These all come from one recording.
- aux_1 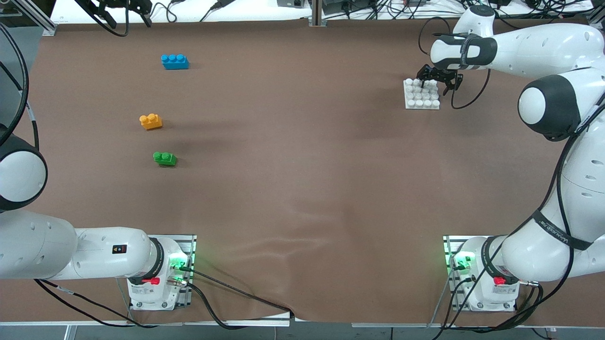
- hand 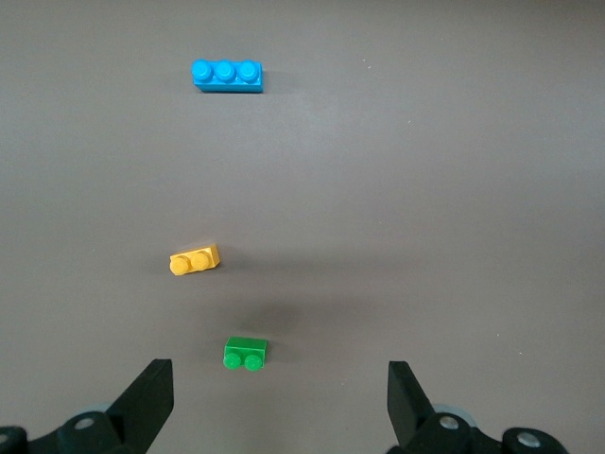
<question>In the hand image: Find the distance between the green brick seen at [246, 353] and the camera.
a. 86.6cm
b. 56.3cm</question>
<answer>b</answer>
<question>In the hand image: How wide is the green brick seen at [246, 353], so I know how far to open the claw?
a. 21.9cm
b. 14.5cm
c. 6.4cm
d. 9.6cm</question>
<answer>c</answer>
